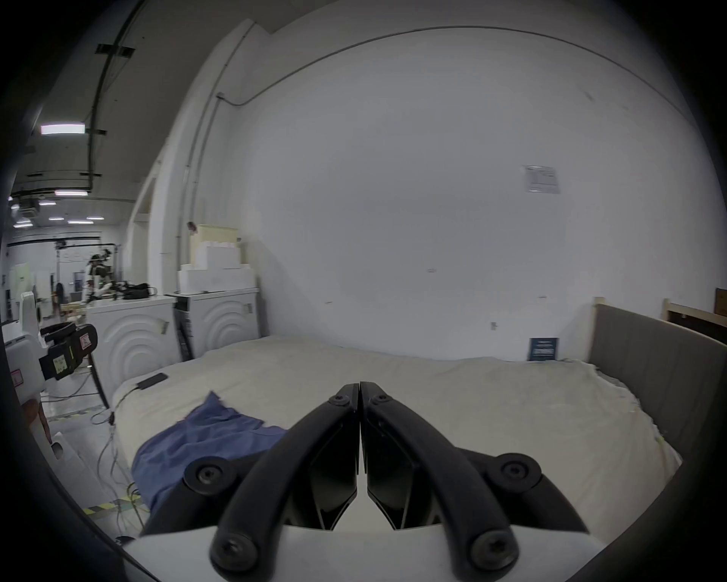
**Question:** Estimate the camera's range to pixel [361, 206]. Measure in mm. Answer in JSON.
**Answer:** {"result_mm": 1232}

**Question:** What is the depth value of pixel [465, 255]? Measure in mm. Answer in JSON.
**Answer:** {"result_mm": 1020}

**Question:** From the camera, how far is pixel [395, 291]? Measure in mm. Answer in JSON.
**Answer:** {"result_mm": 1187}

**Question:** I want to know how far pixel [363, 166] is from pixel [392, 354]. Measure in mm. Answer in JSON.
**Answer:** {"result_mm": 1148}

